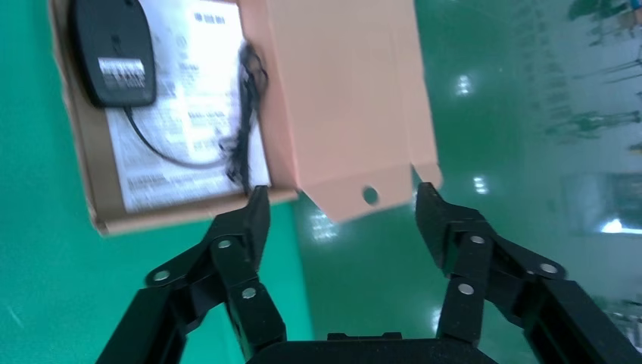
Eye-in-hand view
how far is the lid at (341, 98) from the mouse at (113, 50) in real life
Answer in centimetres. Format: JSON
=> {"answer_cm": 22.6}
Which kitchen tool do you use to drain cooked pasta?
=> A colander
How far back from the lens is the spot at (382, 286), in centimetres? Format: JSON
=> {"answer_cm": 44.9}
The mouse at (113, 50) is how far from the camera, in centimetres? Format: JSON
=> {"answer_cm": 28.0}
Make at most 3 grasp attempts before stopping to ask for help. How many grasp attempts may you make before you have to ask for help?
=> I may make at most 3 grasp attempts.
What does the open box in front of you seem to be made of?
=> Cardboard
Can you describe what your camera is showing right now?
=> An open brown box sits on a green surface, holding a rounded black device with a cord on top of printed white paper. My two black gripper fingers reach in from the bottom of the view. Beyond the surface is a shiny greenish area with bright reflections and some blurry objects.
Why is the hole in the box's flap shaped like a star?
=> It isn't; the hole is round.
